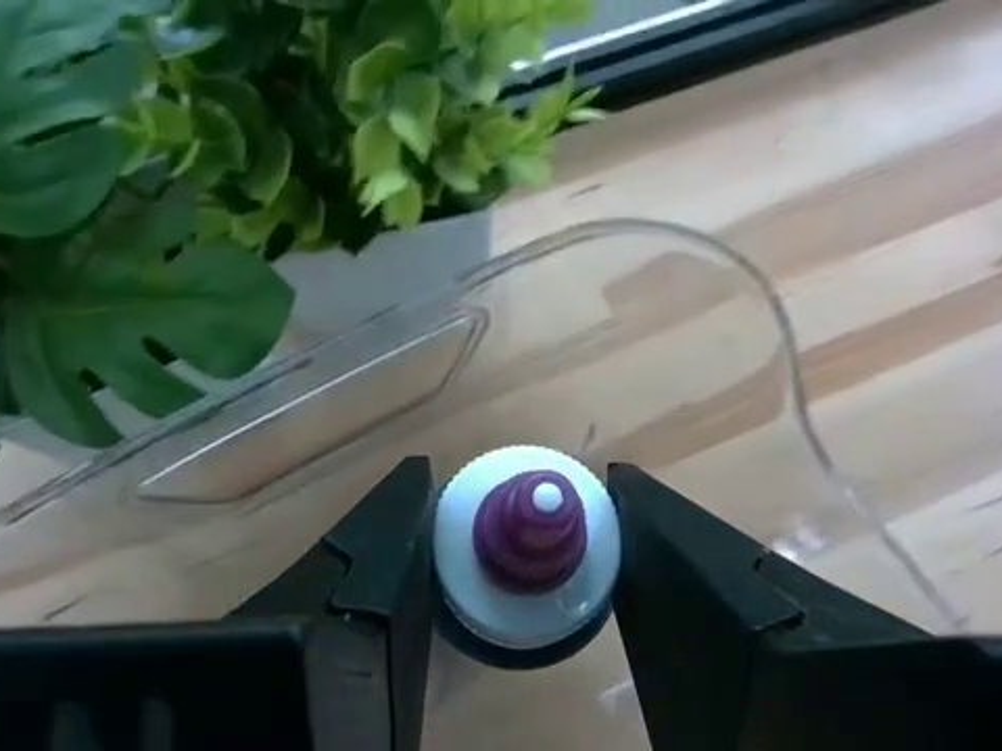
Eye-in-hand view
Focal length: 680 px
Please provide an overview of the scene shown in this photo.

A dark two-fingered gripper holds an object with a round white top and a purple tip above a light wooden surface. A clear plastic item with a curved edge lies on the surface. Green foliage occupies the upper left.

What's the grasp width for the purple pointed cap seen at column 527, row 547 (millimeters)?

15 mm

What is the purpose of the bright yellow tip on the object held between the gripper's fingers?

The tip is purple and white, not yellow.

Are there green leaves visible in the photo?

Yes, green leaves are visible in the upper left.

